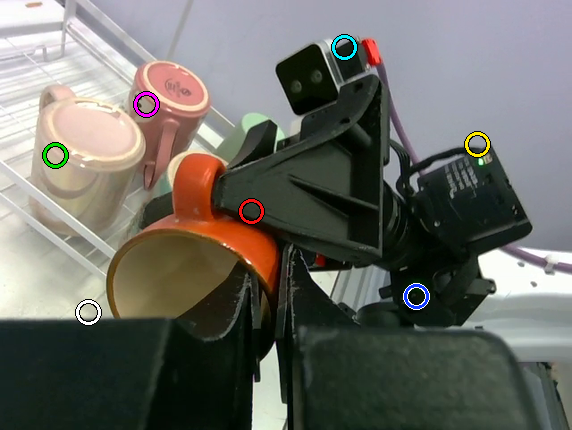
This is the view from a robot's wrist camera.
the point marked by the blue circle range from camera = 268 millimeters.
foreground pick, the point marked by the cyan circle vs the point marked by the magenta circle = The point marked by the cyan circle.
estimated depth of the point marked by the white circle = 366 millimeters.
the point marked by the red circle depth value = 127 millimeters.
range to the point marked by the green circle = 281 millimeters.
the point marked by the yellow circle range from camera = 554 millimeters.
